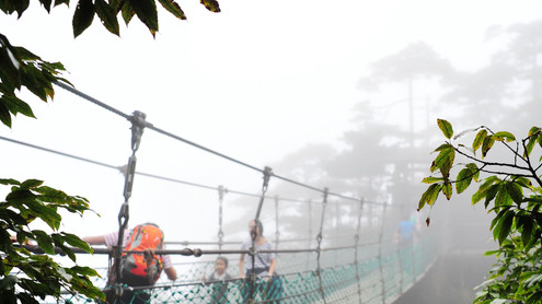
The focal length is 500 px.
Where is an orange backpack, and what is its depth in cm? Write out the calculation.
Location: (141, 259)
Edges: (136, 285), (149, 223)
Apparent size = √((149 − 136)² + (285 − 223)²) = 63 px
True size ≈ 54.1 cm
Distance from the camera = focal length × true size ÷ apparent size = 500 × 54.1 ÷ 63 = 429.4 cm
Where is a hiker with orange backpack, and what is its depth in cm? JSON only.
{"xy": [130, 300], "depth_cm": 362.0}
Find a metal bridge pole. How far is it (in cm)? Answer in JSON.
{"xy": [118, 289], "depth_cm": 313.2}
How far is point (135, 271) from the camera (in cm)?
423.3
